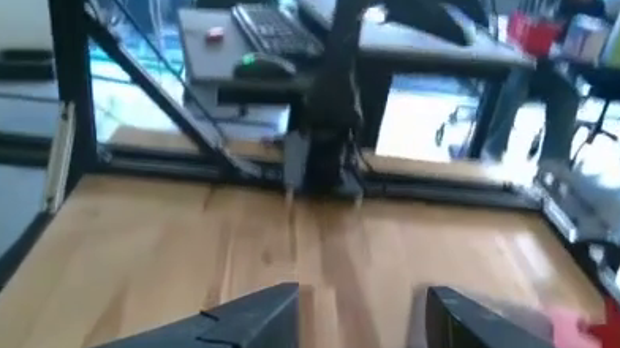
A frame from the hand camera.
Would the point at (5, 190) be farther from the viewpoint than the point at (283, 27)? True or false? False
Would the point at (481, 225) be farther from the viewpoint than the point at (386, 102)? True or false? False
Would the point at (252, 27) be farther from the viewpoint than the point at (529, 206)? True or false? True
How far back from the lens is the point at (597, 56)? 2320 mm
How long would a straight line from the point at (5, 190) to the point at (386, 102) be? 758 mm
